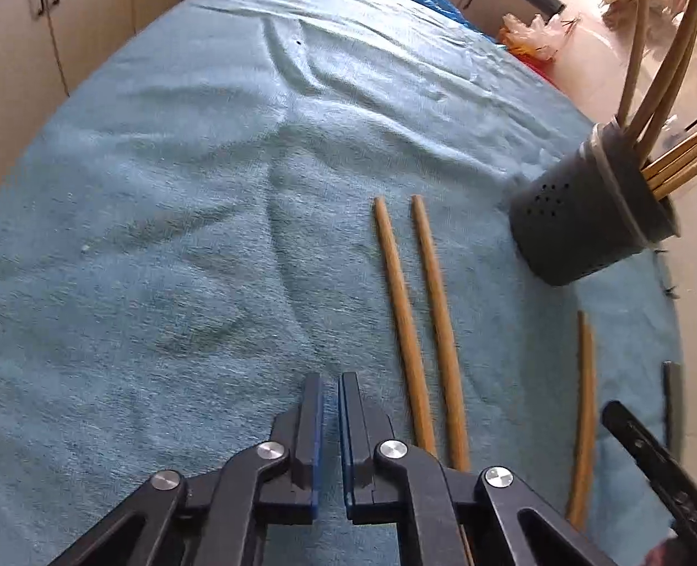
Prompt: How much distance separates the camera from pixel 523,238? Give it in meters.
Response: 0.198 m

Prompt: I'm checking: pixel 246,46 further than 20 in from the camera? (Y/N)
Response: N

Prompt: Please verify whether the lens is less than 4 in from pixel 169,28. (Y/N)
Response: N

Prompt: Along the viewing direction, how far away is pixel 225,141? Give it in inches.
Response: 6.0 in

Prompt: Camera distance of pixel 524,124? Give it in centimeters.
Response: 28.3 cm

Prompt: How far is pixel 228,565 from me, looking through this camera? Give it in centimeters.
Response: 3.8 cm

